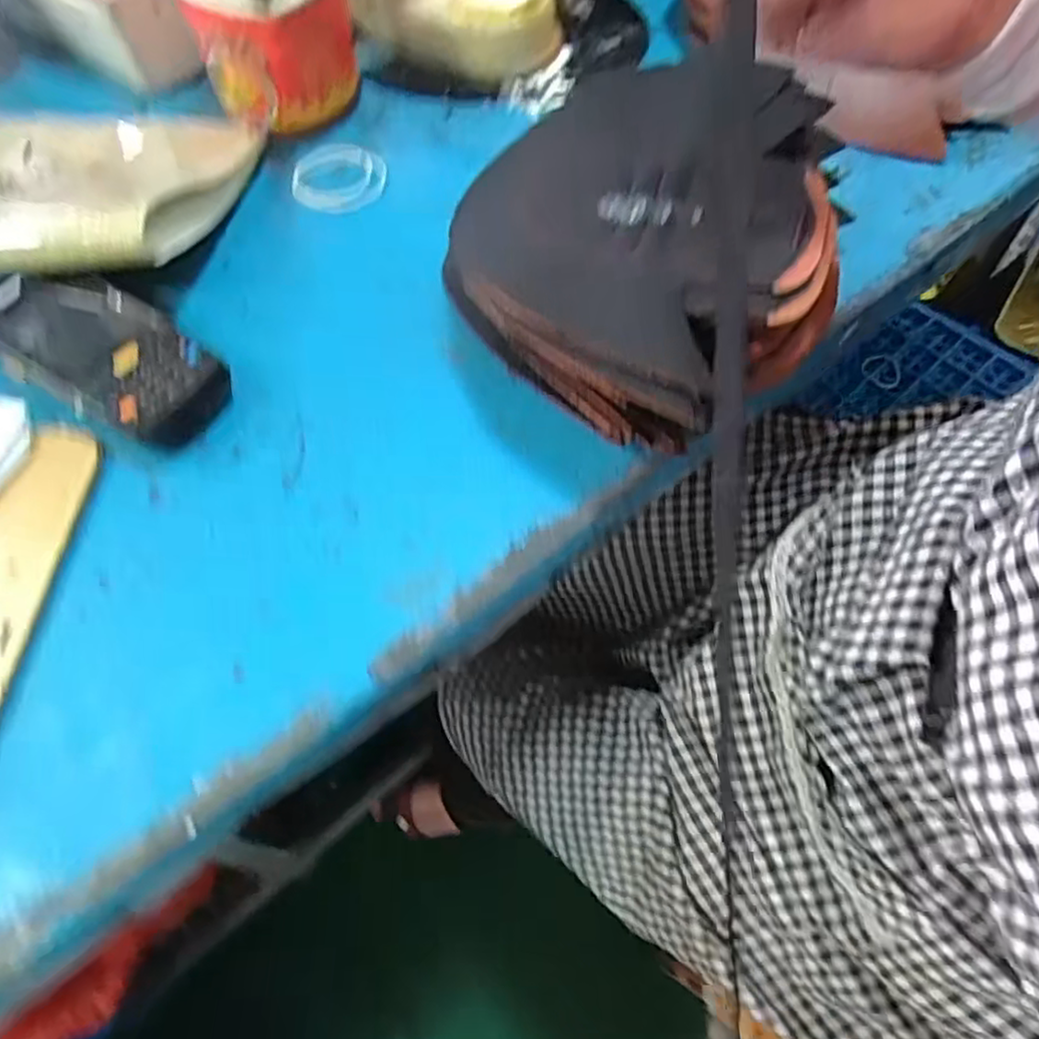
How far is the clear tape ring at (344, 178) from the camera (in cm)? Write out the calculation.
Opposite edges: (291, 179), (387, 179)
Actual span ~ 6.6 cm
Span in pixels = 387 - 291 = 96 px
Focal length ~ 680 px
Distance from the camera = focal length * actual span / span in pixels = 680 * 6.6 / 96 = 46.8 cm
